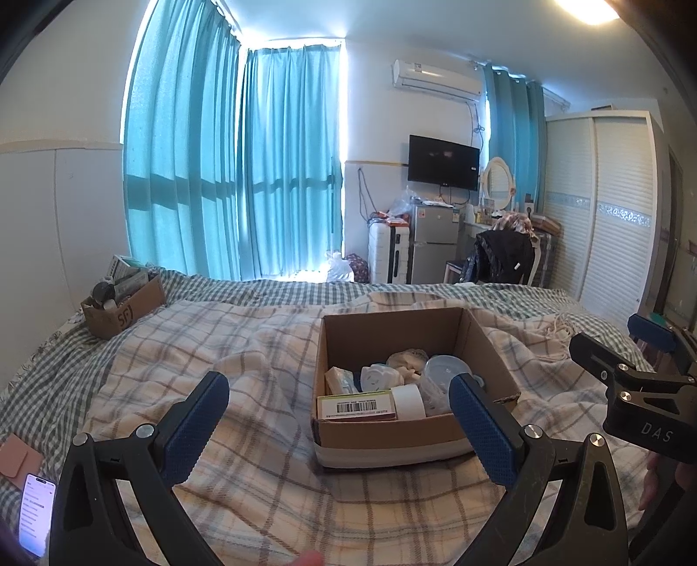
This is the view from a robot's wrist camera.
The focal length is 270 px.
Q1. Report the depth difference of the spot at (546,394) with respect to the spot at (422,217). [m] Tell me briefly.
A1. Estimated -1.66 metres.

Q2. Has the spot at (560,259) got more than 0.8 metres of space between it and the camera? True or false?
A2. true

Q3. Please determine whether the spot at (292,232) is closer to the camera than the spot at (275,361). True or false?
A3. false

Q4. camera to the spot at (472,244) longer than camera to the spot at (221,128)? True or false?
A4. true

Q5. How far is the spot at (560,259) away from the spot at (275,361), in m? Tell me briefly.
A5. Around 2.90 metres, point to point.

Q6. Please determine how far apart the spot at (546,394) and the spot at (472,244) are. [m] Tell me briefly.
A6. About 2.14 metres, straight-line.

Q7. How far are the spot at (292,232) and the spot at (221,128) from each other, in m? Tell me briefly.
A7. ~1.17 metres

